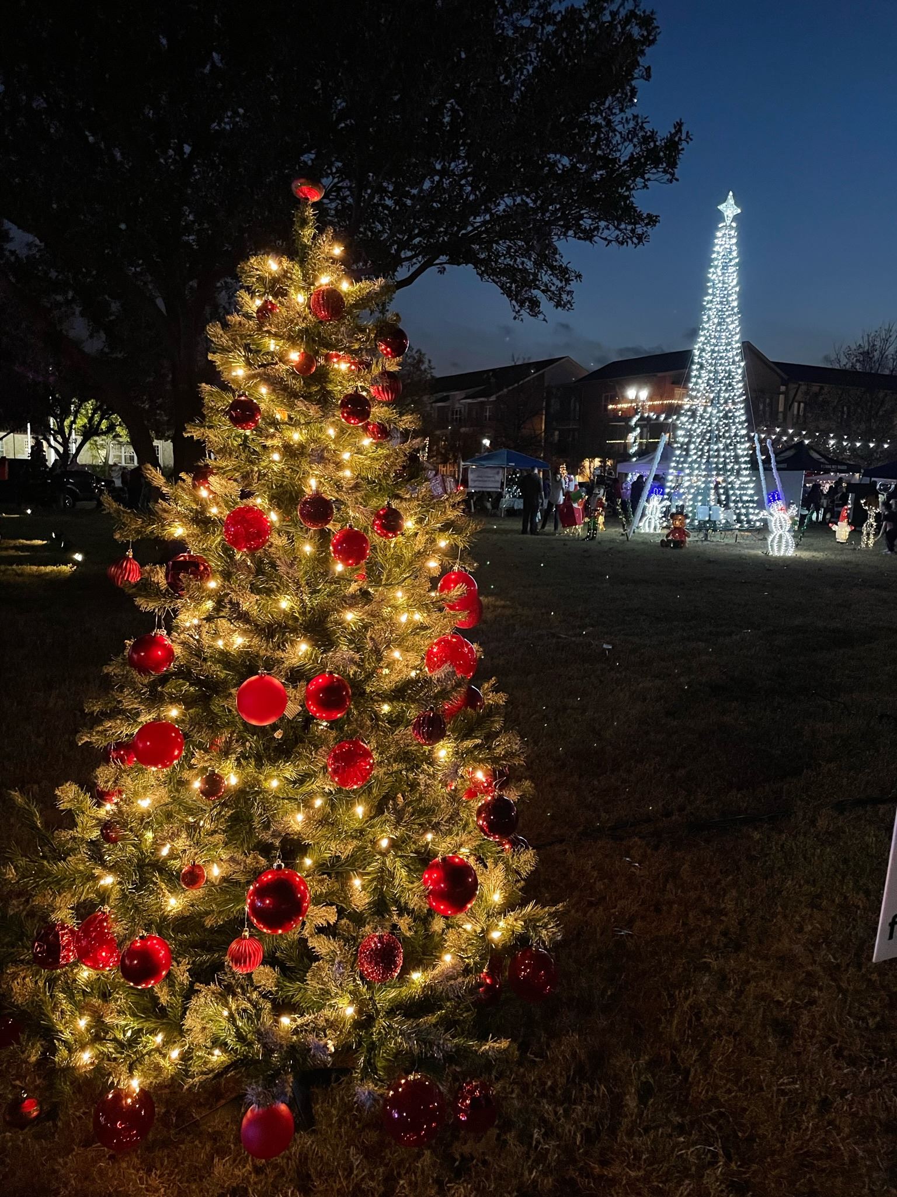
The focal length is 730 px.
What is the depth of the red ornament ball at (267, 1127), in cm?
189.7
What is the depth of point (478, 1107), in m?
2.07
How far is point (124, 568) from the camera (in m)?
2.63
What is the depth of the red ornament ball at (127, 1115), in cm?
195.7
